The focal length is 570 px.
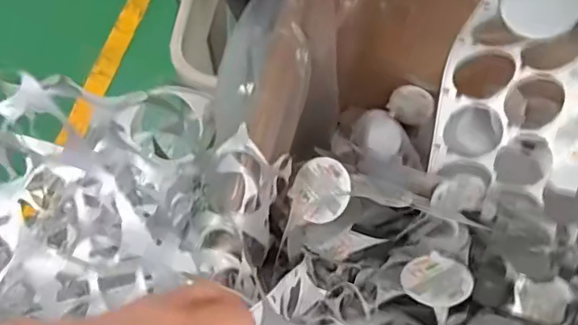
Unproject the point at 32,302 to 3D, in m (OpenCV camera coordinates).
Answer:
(-0.151, 0.082, 0.331)

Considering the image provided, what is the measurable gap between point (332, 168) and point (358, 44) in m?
0.24

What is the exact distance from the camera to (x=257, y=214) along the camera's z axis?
405mm

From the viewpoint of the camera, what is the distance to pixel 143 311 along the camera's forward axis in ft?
0.81

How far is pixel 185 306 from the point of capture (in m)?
0.27

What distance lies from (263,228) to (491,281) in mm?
336

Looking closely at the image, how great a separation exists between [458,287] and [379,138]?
0.22 m

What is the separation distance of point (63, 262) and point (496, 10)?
0.35 meters

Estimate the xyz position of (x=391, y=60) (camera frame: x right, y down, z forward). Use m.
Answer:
(0.125, -0.124, 0.693)

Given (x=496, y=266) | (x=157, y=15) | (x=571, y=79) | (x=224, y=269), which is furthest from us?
(x=157, y=15)

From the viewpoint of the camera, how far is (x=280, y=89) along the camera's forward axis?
471mm

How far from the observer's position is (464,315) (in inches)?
24.65

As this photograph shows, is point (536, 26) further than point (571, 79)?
No

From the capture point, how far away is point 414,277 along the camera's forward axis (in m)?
0.46

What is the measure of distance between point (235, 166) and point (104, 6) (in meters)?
1.53

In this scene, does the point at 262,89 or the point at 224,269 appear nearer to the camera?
the point at 224,269

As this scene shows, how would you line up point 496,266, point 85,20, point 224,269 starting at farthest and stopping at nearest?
point 85,20
point 496,266
point 224,269

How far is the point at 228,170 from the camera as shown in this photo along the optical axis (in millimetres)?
417

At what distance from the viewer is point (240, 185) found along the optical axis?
407mm

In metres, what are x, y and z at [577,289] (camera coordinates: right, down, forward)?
(0.341, 0.150, 0.677)

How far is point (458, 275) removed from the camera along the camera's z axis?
45.6 cm

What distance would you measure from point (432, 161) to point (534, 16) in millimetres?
192

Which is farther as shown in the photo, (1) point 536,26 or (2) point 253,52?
(2) point 253,52
